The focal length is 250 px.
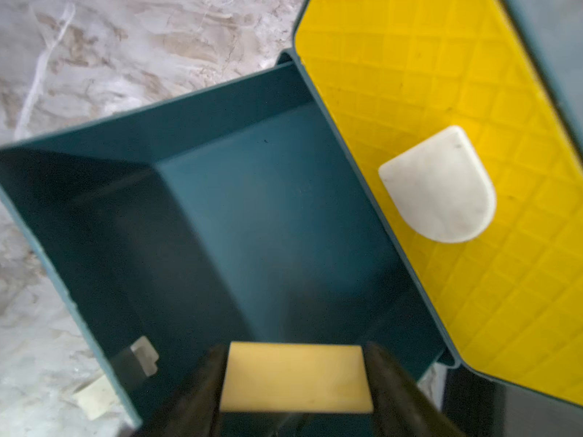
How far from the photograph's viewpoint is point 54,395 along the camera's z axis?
0.581ft

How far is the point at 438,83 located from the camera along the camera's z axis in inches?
3.12

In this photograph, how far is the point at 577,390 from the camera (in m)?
0.09

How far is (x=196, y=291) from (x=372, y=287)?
0.441 feet

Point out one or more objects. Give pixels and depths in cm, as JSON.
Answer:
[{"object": "pale yellow clip", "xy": [295, 378], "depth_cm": 7.8}, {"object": "pulled-out teal drawer", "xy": [240, 212], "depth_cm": 17.2}]

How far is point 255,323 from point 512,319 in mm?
133

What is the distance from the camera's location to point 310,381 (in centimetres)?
7.8

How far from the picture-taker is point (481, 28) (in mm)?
66

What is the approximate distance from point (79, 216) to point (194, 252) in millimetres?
62

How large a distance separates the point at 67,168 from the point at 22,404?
0.17m

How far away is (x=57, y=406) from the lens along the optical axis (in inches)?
6.96

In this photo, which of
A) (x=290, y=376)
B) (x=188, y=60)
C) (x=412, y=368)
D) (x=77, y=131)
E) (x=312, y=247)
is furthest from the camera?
(x=188, y=60)

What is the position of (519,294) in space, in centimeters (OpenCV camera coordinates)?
(8.4, 2.6, 8.8)

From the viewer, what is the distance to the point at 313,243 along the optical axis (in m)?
0.19

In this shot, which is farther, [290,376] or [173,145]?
[173,145]

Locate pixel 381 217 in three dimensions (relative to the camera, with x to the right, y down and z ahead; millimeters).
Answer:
(47, 0, 127)

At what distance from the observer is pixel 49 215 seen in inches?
4.16

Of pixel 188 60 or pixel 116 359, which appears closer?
pixel 116 359
